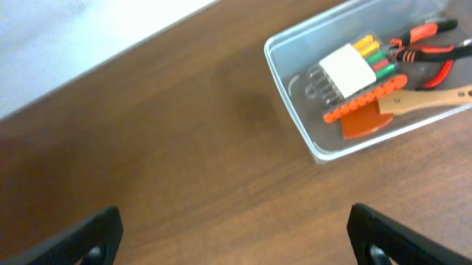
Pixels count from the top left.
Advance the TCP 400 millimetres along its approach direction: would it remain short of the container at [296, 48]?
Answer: no
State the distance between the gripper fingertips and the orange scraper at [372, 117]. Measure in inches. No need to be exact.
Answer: about 13 inches
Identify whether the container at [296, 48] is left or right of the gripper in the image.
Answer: right
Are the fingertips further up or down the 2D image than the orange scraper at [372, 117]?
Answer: down
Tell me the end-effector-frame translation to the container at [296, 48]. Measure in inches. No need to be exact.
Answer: right: 3 inches, up: 1 inch, forward: 12 inches
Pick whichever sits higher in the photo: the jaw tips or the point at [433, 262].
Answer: the jaw tips
